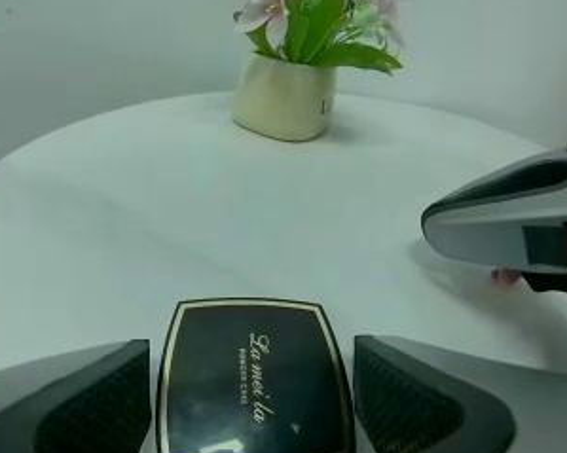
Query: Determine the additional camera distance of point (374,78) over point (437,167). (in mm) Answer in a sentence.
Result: The offset in depth of point (374,78) relative to point (437,167) is 176mm.
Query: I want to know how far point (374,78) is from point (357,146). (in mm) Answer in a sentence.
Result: The straight-line distance between point (374,78) and point (357,146) is 274mm.
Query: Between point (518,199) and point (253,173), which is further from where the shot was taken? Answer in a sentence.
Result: Ranking point (253,173) and point (518,199) by depth, the farther comes out as point (253,173).
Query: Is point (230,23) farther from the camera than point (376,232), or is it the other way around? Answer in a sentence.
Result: Checking point (230,23) against point (376,232), the farther from the camera turns out to be point (230,23).
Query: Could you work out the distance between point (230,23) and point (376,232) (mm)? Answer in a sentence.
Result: Measured point to point, point (230,23) and point (376,232) are 363mm apart.
